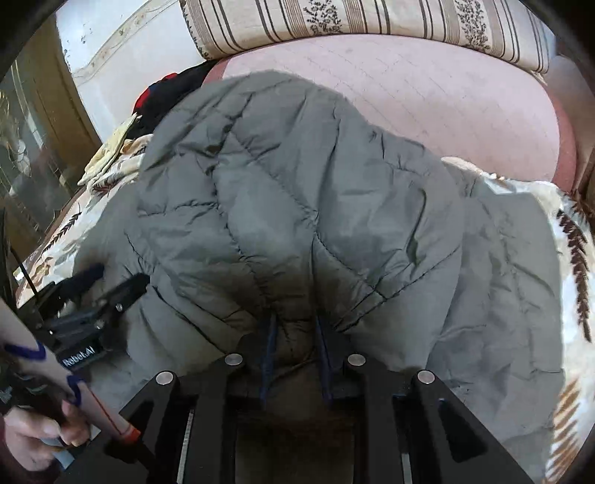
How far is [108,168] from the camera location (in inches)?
19.45

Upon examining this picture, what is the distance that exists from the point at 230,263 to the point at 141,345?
80mm

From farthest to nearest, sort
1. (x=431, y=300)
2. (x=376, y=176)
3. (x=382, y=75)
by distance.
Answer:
(x=382, y=75)
(x=376, y=176)
(x=431, y=300)

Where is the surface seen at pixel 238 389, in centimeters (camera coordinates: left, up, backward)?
(1.7, -4.1, -6.0)

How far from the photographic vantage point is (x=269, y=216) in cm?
11.5

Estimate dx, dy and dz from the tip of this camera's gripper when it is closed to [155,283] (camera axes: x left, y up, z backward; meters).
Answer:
(0.099, 0.018, -0.010)

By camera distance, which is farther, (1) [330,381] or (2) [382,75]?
(2) [382,75]

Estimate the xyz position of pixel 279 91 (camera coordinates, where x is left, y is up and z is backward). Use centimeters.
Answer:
(1.0, 11.6, -12.9)

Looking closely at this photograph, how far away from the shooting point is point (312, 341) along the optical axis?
0.103 meters

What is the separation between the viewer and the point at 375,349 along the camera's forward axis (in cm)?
9.0

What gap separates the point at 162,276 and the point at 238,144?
100 millimetres

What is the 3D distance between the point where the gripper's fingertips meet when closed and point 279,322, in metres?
0.023

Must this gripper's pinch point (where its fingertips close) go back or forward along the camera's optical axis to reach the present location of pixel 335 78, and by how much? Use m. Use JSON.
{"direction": "forward", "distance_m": 0.124}

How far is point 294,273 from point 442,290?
7.4 centimetres

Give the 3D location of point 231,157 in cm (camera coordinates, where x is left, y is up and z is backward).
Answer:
(3.8, 6.0, -12.6)

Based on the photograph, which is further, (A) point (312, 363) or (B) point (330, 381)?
(A) point (312, 363)

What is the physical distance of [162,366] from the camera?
10.5cm

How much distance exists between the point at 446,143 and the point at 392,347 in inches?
12.46

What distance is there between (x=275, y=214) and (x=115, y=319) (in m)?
0.127

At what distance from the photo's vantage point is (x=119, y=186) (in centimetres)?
37.7

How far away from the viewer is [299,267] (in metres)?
0.112

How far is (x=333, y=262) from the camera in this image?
0.111 m

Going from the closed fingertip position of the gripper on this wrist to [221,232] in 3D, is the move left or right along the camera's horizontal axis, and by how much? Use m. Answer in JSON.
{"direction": "left", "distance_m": 0.040}

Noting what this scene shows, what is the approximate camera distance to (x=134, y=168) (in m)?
0.391

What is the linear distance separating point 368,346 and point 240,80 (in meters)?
0.198

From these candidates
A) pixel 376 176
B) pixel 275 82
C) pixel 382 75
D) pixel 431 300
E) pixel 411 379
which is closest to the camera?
pixel 411 379

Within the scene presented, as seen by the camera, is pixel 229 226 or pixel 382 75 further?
pixel 382 75
